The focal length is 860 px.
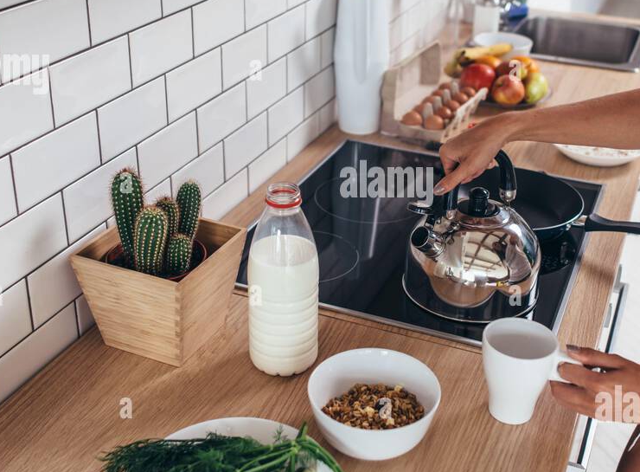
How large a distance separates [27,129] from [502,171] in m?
0.72

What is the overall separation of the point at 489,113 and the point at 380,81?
1.17 ft

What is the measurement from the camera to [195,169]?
4.77 feet

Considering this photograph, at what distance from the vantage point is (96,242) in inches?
47.1

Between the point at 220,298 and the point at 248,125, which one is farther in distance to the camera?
the point at 248,125

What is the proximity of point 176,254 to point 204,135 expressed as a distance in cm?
36

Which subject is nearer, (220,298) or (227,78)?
(220,298)

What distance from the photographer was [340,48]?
1.85 m

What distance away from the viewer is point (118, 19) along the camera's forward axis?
3.88 ft

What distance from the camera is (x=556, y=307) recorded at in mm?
1333

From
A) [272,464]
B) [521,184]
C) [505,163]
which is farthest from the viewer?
[521,184]

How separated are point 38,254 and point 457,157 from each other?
67cm

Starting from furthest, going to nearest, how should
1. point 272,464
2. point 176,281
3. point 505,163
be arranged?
point 505,163
point 176,281
point 272,464

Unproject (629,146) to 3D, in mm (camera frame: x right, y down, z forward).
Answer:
(524, -151, 1416)

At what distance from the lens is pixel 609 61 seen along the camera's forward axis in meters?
2.75

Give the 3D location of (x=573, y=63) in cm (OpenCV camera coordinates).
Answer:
(75, -51, 247)

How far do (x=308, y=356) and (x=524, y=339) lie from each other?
299 mm

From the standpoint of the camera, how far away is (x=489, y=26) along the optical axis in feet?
8.45

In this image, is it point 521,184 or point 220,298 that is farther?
point 521,184

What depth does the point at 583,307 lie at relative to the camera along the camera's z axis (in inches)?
53.6

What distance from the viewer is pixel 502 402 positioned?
1.10 m

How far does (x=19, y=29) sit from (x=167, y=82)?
0.32 meters

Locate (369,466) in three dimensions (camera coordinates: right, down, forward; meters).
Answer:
(0.06, 0.28, 1.05)
